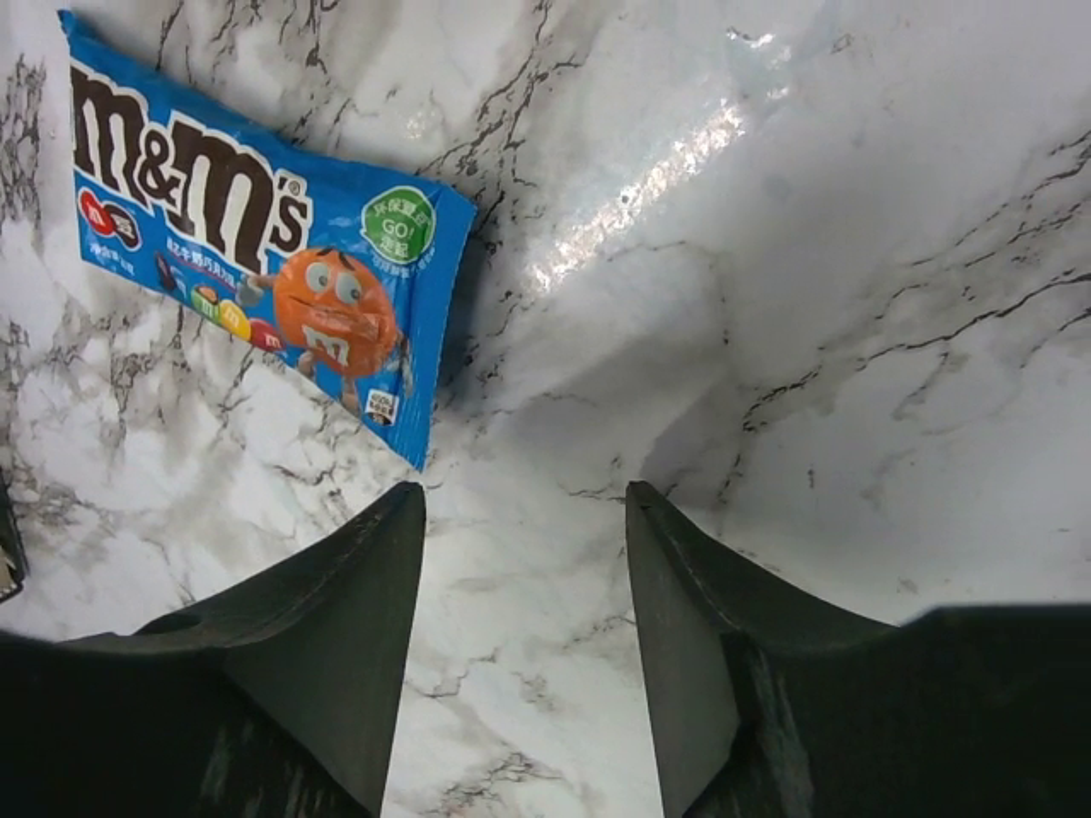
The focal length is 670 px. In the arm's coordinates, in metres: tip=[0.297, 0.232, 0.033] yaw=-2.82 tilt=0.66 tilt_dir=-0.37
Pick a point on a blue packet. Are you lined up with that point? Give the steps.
Blue packet: at (319, 256)
Where the gripper would land, going straight down: (560, 466)
Gap right in the picture ≈ -0.049 m
Gap up in the picture ≈ 0.050 m
Picture right, in the arm's axes = (cos(yaw), sin(yaw)) = (cos(-2.82), sin(-2.82)) = (-0.949, -0.316)
Picture up, in the arm's axes = (-sin(yaw), cos(yaw)) = (0.316, -0.949)
Move = gap right × picture right + gap up × picture up = -0.049 × (-0.949, -0.316) + 0.050 × (0.316, -0.949) = (0.062, -0.032) m
Goal = tip + move = (0.297, 0.232) + (0.062, -0.032) = (0.359, 0.200) m
Length of the move = √(0.062² + (-0.032)²) = 0.070 m
Lined up (within 0.02 m)? 0.070 ≥ 0.02, so no
